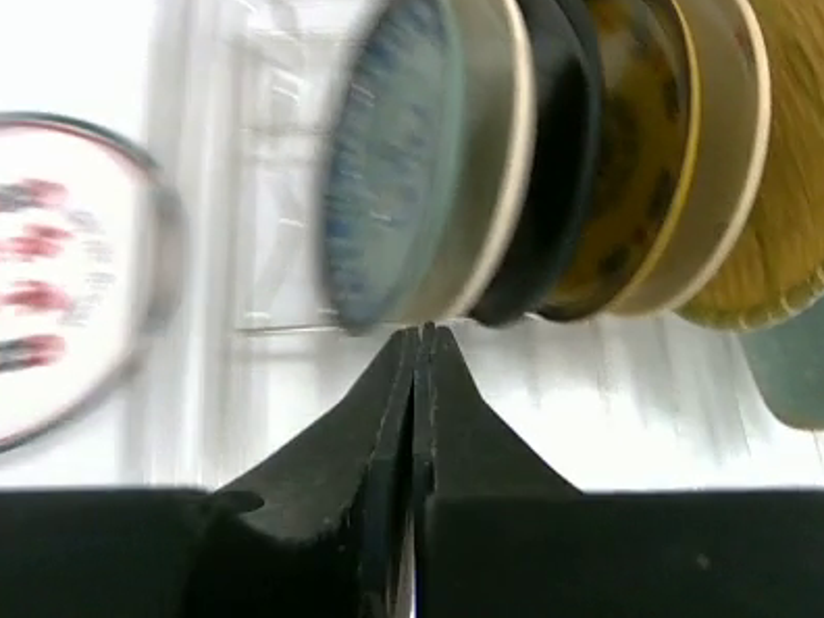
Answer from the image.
Report the distance the black plate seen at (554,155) lies ahead of the fingertips along the gripper's heading.
A) 5.5 cm B) 57.4 cm C) 26.3 cm D) 12.0 cm
D)
how far left or right do the fingers have to go to be in line with the black plate
A) 4.1 cm to the right B) 4.1 cm to the left
A)
